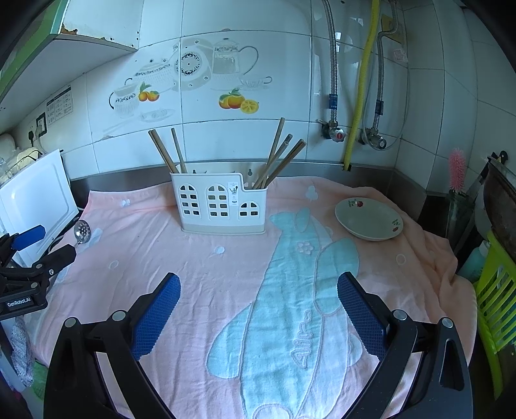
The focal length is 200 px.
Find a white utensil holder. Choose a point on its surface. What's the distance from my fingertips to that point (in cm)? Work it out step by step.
Where the fingertips would meet: at (259, 273), depth ≈ 12.9 cm
White utensil holder: at (213, 199), depth ≈ 38.4 cm
Ahead = object depth - fingertip depth = 38.4 - 12.9 = 25.5 cm
Right of the fingertips ≈ -8.7 cm
Down from the fingertips ≈ -7.5 cm
Total distance = √(ahead² + right² + down²) = √(25.5² + (-8.7)² + (-7.5)²) = 28.0 cm
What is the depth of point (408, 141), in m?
0.447
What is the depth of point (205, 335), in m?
0.239
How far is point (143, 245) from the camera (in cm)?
38.7
